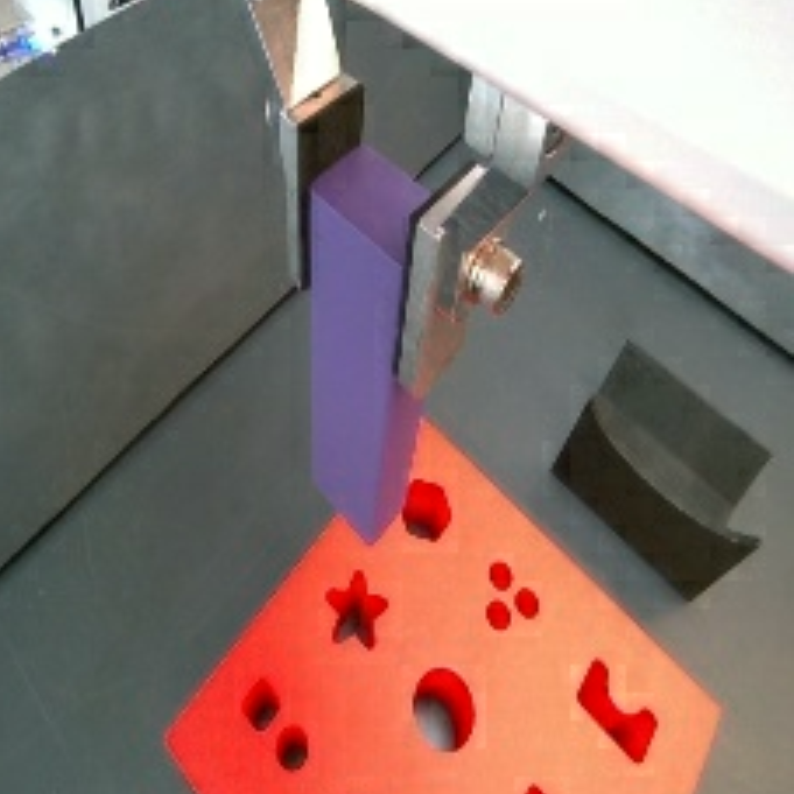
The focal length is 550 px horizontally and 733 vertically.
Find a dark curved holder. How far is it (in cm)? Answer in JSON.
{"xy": [669, 459], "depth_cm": 44.1}
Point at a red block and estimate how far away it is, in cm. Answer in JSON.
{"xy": [459, 683], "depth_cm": 32.4}
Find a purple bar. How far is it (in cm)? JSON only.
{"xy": [365, 351], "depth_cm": 15.2}
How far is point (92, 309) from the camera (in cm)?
40.3
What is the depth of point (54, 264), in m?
0.387
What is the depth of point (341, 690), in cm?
31.3
